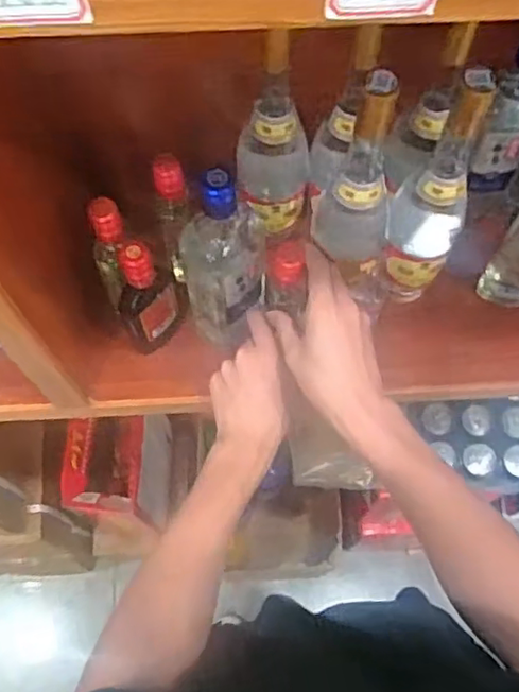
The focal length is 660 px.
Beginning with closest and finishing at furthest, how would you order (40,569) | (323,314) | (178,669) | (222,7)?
(222,7), (178,669), (323,314), (40,569)

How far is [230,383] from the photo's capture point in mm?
617

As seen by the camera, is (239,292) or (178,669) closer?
(178,669)

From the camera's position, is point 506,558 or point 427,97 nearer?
point 506,558

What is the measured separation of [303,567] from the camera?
1351 millimetres

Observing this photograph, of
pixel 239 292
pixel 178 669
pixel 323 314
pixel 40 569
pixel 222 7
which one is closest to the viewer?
pixel 222 7

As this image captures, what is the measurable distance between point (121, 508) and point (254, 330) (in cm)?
65.5

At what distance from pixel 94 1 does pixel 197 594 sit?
412 millimetres

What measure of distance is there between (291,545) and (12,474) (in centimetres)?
69.0

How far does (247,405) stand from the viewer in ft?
1.981

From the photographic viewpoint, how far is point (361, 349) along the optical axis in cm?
55.7

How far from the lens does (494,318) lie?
0.755 metres

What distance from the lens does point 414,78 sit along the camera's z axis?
621 millimetres

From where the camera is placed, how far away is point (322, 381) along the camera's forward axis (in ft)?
1.800

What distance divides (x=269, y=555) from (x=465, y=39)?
1.226 meters

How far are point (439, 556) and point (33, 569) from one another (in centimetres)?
110.2

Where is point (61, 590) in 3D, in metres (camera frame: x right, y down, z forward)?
(-0.495, 0.610, 1.584)

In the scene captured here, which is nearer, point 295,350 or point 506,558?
point 506,558

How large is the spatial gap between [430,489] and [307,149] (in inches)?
14.50

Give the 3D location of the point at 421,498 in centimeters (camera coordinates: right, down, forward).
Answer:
(12.9, 12.1, 50.9)

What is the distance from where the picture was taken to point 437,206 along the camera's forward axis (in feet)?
2.020

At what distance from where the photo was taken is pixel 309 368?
55.7 cm

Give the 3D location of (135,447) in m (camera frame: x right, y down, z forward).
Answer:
(-0.227, 0.186, 1.186)
